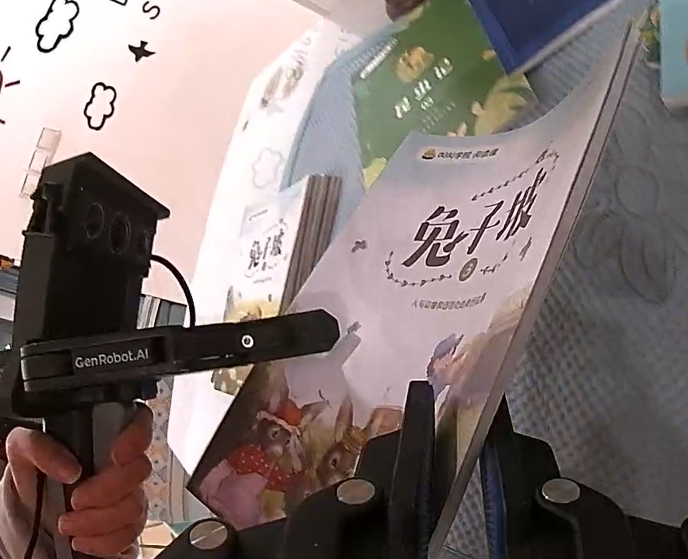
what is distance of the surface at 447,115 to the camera ~336mm
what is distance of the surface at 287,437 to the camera ~198mm
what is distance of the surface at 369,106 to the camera ~443mm
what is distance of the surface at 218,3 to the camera ~1673mm
